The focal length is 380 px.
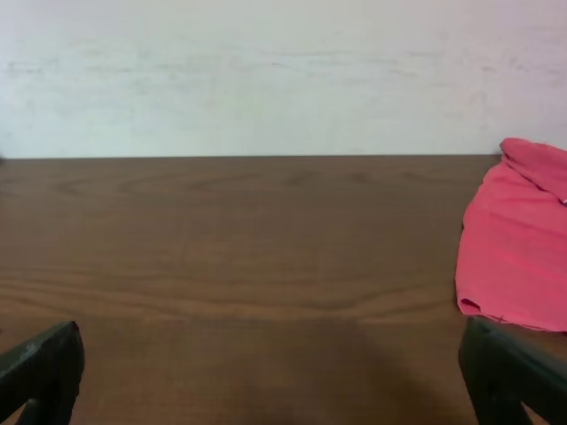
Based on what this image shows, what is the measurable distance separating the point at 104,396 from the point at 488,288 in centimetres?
32.3

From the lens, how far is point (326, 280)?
0.358m

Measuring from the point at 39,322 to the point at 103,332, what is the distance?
6.0cm

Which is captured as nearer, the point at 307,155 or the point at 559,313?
the point at 559,313

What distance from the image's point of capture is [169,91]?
0.548m

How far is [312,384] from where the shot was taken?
0.267m

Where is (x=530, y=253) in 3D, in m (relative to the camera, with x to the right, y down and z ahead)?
(0.247, 0.041, 0.390)

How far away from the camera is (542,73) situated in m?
0.510

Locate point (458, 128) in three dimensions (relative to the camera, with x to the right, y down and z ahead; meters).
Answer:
(0.250, -0.121, 0.555)

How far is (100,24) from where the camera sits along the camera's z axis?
1.660 ft

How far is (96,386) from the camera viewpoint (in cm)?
26.2

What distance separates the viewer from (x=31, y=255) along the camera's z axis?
39.0cm

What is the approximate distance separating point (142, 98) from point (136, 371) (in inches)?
16.27

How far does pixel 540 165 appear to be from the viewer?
52.9 cm

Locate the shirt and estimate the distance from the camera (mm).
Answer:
[555,260], 381 mm

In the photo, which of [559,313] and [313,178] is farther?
[313,178]

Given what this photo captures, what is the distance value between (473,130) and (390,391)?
1.396 ft

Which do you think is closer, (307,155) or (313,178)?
(313,178)
